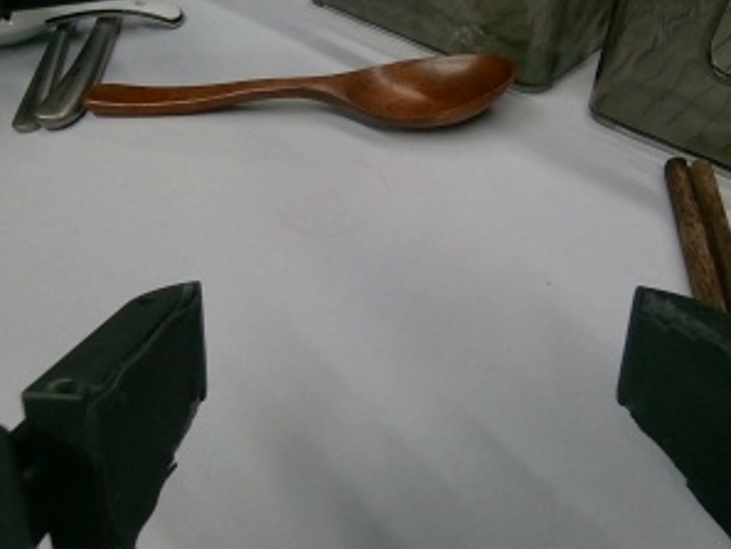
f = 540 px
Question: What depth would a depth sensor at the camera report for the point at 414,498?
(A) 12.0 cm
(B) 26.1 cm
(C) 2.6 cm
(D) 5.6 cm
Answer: (A) 12.0 cm

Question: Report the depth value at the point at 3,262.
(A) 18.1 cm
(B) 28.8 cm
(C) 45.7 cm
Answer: (A) 18.1 cm

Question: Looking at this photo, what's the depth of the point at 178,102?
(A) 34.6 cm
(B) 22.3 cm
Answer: (B) 22.3 cm

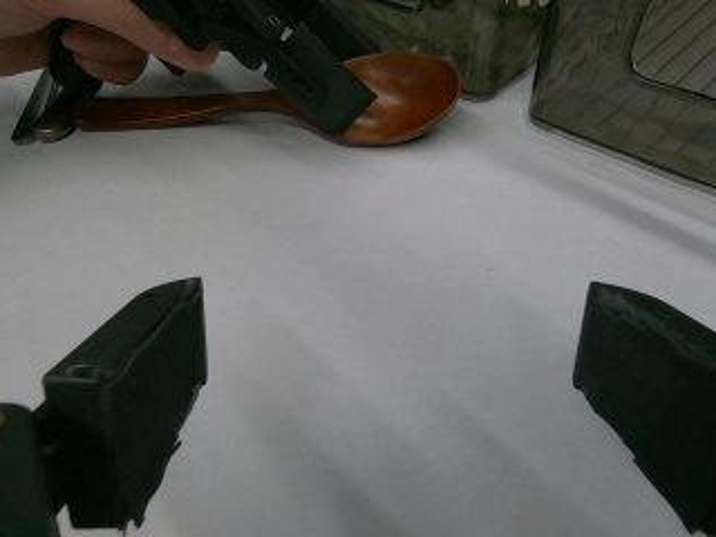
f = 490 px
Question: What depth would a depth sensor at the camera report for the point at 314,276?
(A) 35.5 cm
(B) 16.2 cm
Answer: (B) 16.2 cm

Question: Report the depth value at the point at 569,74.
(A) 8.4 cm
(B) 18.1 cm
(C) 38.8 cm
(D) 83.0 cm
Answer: (B) 18.1 cm

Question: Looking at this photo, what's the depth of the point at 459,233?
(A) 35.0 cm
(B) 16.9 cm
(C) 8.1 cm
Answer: (B) 16.9 cm

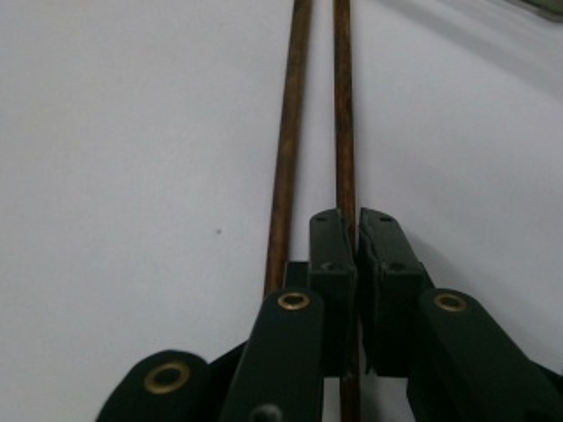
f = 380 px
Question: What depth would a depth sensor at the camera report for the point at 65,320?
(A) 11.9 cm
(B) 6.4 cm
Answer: (A) 11.9 cm

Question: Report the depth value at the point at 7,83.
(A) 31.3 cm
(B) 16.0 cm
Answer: (B) 16.0 cm

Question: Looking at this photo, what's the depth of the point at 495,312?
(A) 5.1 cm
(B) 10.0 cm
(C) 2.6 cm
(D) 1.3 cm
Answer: (B) 10.0 cm

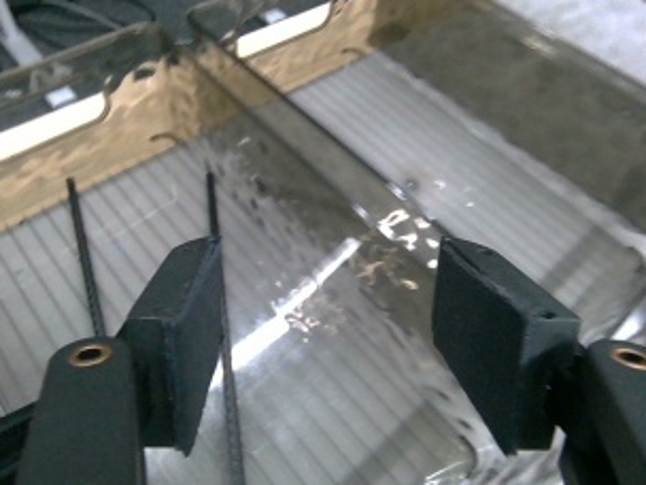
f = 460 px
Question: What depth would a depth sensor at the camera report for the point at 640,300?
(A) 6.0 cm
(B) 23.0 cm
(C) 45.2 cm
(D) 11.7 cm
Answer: (B) 23.0 cm

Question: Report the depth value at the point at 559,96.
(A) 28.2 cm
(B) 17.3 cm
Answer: (A) 28.2 cm

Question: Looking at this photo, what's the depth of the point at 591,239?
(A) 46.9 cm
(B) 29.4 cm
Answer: (B) 29.4 cm

